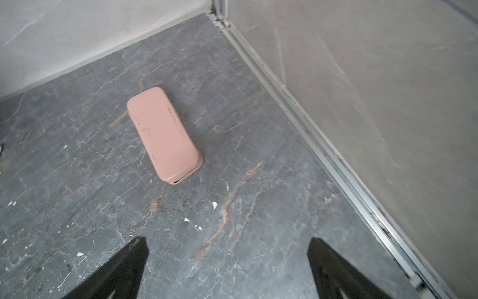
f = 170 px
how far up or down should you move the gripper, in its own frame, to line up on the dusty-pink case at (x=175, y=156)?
Down: 3.9 centimeters
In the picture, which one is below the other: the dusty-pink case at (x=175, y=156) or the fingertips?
The fingertips
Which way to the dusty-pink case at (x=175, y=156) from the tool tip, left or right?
Left
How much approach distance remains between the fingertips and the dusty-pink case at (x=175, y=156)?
16.9 centimeters
